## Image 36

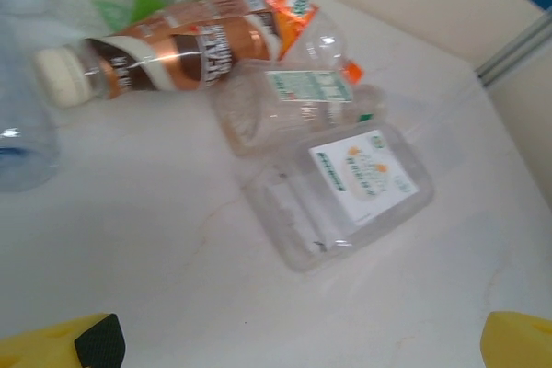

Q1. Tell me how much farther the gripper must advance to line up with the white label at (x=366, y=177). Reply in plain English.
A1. The forward distance from the fingertips along the tool axis to the white label at (x=366, y=177) is 17.3 centimeters.

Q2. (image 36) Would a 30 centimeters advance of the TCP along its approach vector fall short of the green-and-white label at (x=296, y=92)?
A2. no

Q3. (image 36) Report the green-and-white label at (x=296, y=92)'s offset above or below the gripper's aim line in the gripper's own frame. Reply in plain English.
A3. The TCP, moving up or down in the tool frame to center on the green-and-white label at (x=296, y=92), needs to go 2.8 centimeters up.

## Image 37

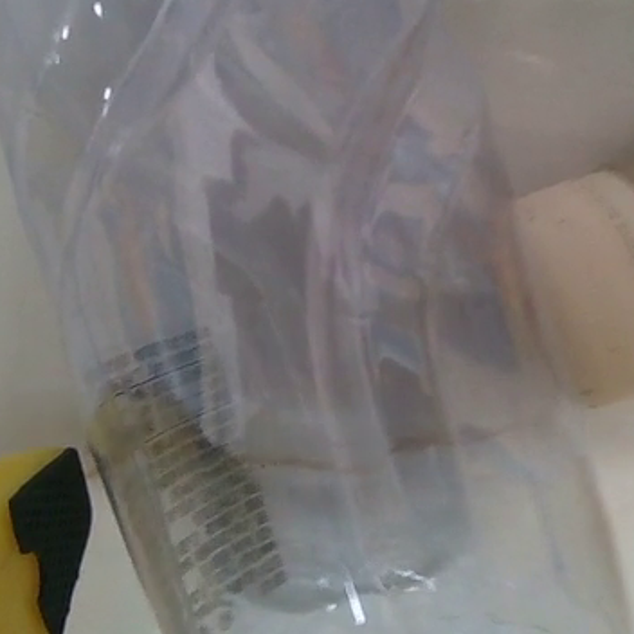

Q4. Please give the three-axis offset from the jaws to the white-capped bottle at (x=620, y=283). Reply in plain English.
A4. To touch the white-capped bottle at (x=620, y=283), the robot must shift its gripper 3.1 centimeters to the right, 2.6 centimeters up and 0.8 centimeters forward.

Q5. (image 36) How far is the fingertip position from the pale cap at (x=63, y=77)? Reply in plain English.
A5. The pale cap at (x=63, y=77) sits 19.5 centimeters from the gripper's fingertips.

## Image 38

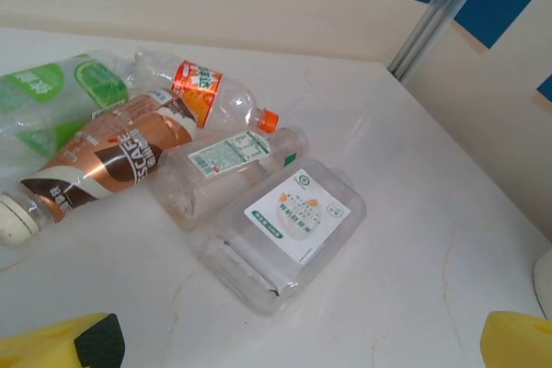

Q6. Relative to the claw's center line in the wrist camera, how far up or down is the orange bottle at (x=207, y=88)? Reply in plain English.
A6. In the wrist camera image, the vertical offset of the orange bottle at (x=207, y=88) from the gripper's pointing line is 1.4 centimeters up.

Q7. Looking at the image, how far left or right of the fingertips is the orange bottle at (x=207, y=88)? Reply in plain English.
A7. To be in line with the orange bottle at (x=207, y=88), the fingertips should slide 8.9 centimeters to the left.

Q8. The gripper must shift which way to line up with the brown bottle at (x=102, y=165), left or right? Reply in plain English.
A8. To reach the brown bottle at (x=102, y=165), the hand has to go left.

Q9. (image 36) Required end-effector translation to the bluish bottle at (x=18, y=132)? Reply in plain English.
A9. For the tool tip to get to the bluish bottle at (x=18, y=132), move it 12.1 centimeters to the left, 3.0 centimeters up and 8.0 centimeters forward.

